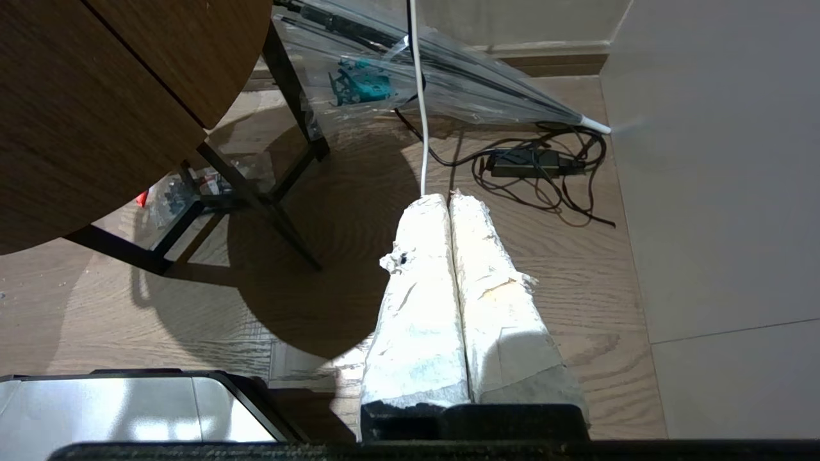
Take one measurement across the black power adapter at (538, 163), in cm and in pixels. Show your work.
Real size ≈ 16.8 cm
Edges: (487, 163), (584, 163)
Apparent size = 584 − 487 = 97 px
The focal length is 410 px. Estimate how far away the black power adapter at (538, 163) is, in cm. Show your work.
Distance = focal length × real size ÷ apparent size = 410 × 16.8 ÷ 97 = 71.0 cm
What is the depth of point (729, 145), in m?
0.420
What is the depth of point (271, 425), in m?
0.388
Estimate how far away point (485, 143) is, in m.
0.740
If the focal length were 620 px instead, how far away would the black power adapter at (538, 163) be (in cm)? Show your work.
Distance = focal length × real size ÷ apparent size = 620 × 16.8 ÷ 97 = 107.4 cm
